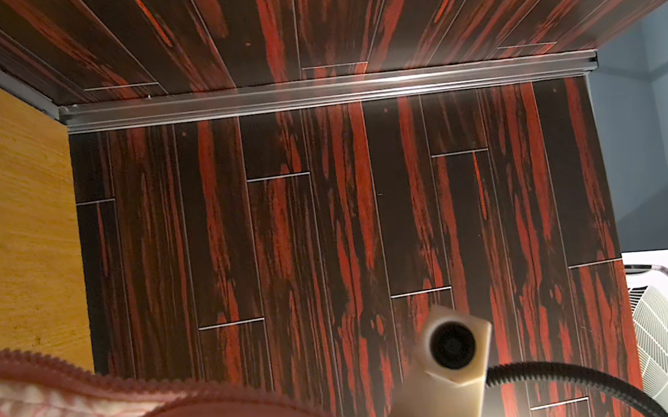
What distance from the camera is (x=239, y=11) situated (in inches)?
20.32

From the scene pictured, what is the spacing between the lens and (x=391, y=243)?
28.25 inches

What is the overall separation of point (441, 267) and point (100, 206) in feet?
1.954

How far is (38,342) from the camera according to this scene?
0.518 m

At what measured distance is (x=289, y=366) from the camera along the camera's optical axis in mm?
681

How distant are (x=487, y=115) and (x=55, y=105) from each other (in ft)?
2.399

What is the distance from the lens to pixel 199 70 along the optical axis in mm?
648

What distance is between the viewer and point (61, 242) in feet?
1.975

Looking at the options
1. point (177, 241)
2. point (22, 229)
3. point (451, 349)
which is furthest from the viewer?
point (177, 241)

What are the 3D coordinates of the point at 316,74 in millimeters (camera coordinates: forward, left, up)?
(711, 25, 207)

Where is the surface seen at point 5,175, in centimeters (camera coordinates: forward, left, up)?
(52.2, 39.7, 3.4)

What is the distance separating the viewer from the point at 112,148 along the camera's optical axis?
2.390 ft

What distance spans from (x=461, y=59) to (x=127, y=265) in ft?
2.179

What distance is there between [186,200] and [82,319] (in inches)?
9.14

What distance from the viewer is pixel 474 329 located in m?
0.193

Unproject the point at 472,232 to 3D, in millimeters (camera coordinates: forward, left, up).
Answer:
(721, -254, -43)

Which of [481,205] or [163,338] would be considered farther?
[481,205]

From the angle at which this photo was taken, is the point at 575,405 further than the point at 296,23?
Yes

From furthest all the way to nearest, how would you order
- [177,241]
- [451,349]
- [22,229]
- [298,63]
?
[177,241]
[298,63]
[22,229]
[451,349]

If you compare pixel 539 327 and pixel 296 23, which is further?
pixel 539 327

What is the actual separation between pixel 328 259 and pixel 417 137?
264 millimetres

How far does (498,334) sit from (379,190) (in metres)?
0.322

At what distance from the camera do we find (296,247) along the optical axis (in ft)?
2.339
